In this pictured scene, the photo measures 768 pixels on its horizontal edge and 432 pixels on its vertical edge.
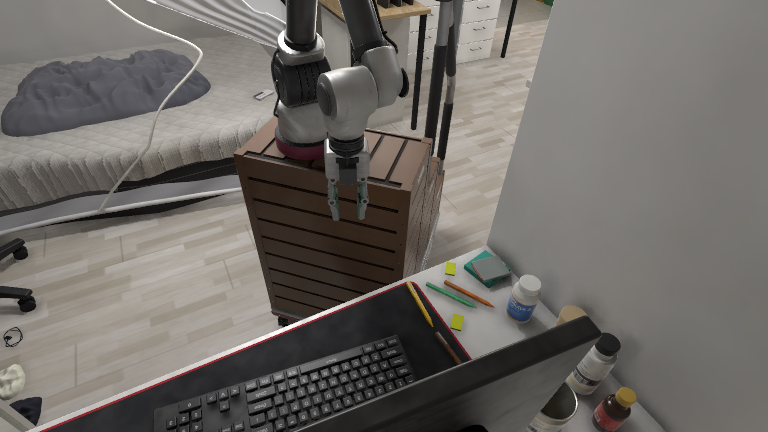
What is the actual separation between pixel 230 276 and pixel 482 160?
163.4cm

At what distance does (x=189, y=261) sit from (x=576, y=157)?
70.54 inches

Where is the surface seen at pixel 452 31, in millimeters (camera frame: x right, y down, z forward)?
(194, -522, 1202)

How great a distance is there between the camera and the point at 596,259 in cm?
75.0

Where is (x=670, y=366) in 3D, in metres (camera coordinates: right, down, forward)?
(0.459, 0.241, 0.680)

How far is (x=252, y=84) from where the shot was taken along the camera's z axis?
2507mm

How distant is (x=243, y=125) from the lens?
2168 millimetres

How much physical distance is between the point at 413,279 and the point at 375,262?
0.331 m

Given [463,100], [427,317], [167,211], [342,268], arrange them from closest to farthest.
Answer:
[427,317]
[342,268]
[167,211]
[463,100]

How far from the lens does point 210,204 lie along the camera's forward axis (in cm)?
228.2

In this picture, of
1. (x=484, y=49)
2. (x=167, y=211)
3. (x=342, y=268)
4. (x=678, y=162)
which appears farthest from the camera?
(x=484, y=49)

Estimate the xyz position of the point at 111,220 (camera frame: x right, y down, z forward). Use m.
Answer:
(-1.391, 0.023, 2.168)

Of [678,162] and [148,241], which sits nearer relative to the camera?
[678,162]

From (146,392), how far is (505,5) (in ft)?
18.150

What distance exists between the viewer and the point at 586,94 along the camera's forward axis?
66.9 centimetres

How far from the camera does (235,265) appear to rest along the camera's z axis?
6.474 feet

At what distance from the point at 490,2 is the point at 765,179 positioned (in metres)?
3.508

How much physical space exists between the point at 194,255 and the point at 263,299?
1.474 feet

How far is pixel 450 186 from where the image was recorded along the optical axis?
2463 millimetres

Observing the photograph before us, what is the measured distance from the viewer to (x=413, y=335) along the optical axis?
0.845 m

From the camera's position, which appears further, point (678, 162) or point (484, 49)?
point (484, 49)

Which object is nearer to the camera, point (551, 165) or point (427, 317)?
point (551, 165)

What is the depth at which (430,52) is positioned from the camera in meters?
3.537
